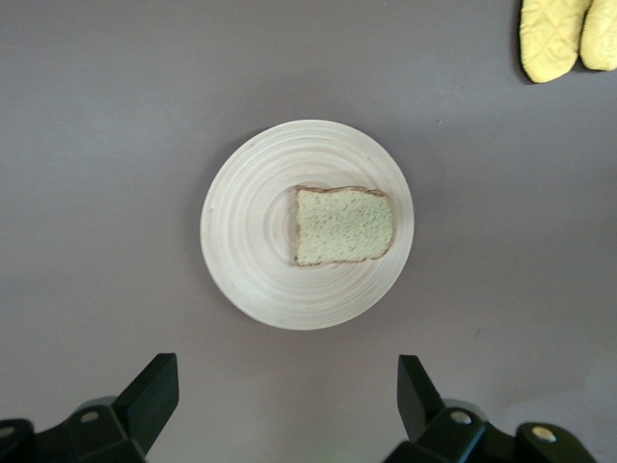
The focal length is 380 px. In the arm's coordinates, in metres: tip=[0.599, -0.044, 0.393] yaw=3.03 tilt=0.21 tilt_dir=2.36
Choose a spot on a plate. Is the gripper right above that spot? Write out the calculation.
Plate: pixel (249, 206)
Spot straight below the gripper: (258, 221)
Error right in the picture ≈ -0.012 m
Error up in the picture ≈ 0.022 m
Picture right, in the arm's axes = (cos(yaw), sin(yaw)) = (cos(3.03), sin(3.03)) = (-0.994, 0.111)
Picture up, in the arm's axes = (-sin(yaw), cos(yaw)) = (-0.111, -0.994)
Move = error right * picture right + error up * picture up = -0.012 * (-0.994, 0.111) + 0.022 * (-0.111, -0.994) = (0.009, -0.023) m
New position = tip + move = (0.599, -0.044) + (0.009, -0.023) = (0.608, -0.067) m
Distance to move = sqrt(0.009^2 + (-0.023)^2) = 0.025 m
Lined up (within 0.02 m)? 0.025 >= 0.02, so no
